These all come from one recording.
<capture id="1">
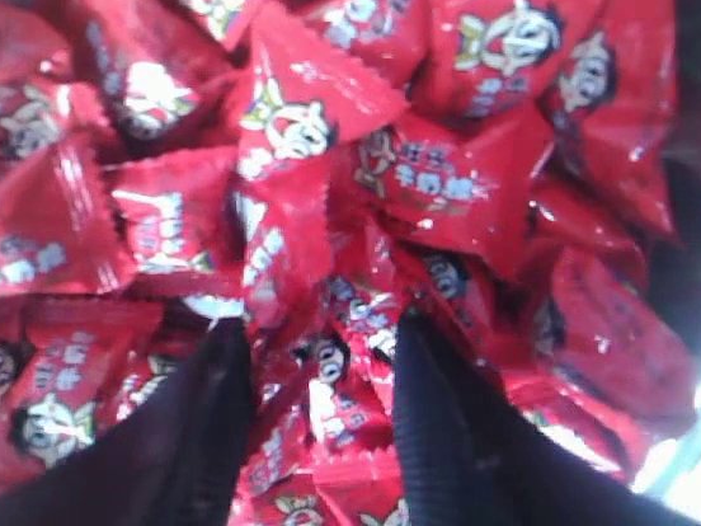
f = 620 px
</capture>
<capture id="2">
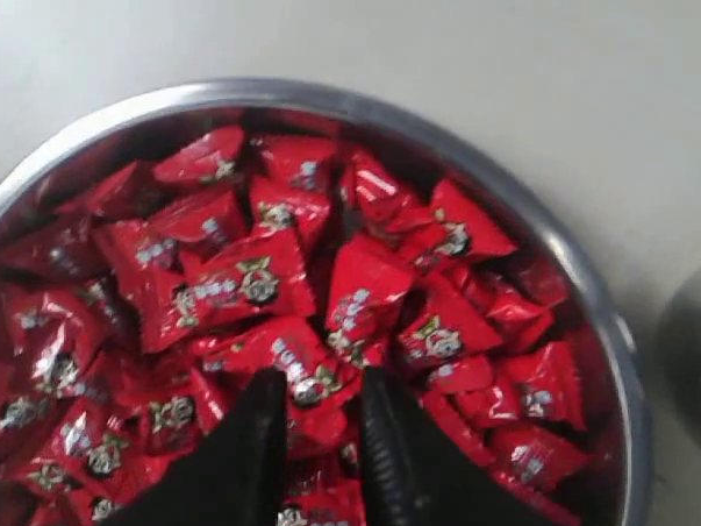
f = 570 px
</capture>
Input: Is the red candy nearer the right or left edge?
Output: right
